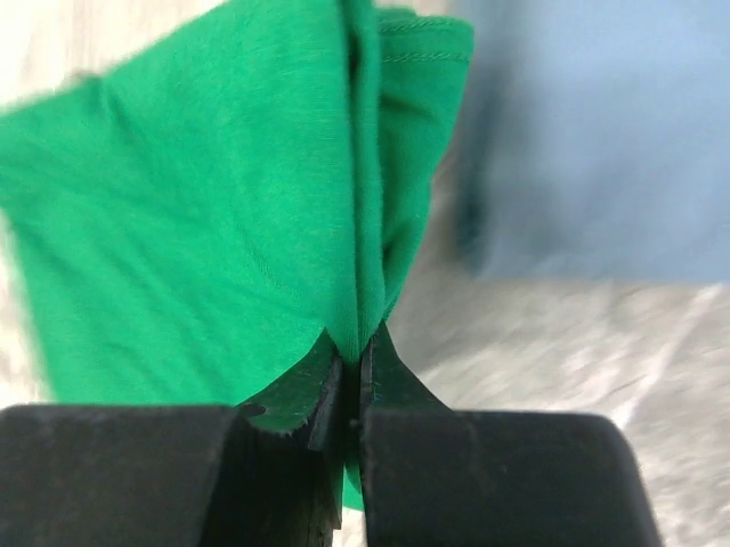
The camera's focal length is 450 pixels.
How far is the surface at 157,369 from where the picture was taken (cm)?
about 22.1 cm
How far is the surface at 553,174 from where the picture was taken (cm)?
about 20.5 cm
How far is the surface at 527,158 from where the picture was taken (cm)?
about 20.3 cm
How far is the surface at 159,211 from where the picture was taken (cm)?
about 19.4 cm
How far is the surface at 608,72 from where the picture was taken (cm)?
about 19.4 cm
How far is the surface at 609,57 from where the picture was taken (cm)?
about 19.2 cm
